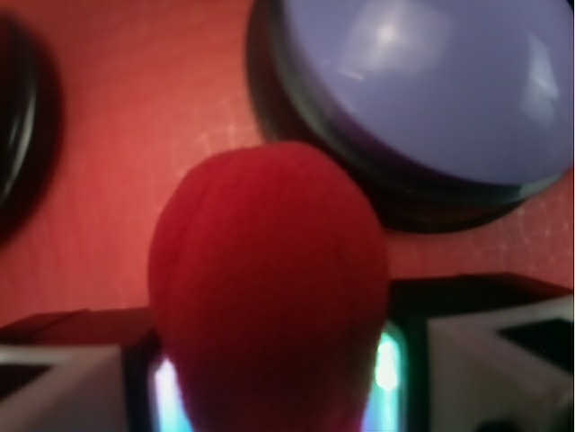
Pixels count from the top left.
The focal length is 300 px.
- What is the distance between the spot at pixel (x=438, y=212) and the spot at pixel (x=146, y=110), measured point to point in mm? Return JSON.
- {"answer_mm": 80}
- Guess how far the spot at pixel (x=479, y=259) is from the lens. [mm] Return JSON.
- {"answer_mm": 79}
- Tell me the distance from the camera to the spot at pixel (x=42, y=282). [mm] Return JSON.
- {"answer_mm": 81}
- Find out if the spot at pixel (x=225, y=143) is farther than 200 millimetres from the camera
Return JSON.
- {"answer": false}
- What's the distance to the spot at pixel (x=542, y=236) from the camera position in mm? Return JSON.
- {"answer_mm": 79}
- Next: depth of the spot at pixel (x=146, y=110) minus depth of the spot at pixel (x=438, y=212). [mm] Return JSON.
- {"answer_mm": 21}
- Find the depth of the spot at pixel (x=100, y=256). [mm] Return JSON.
- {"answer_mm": 81}
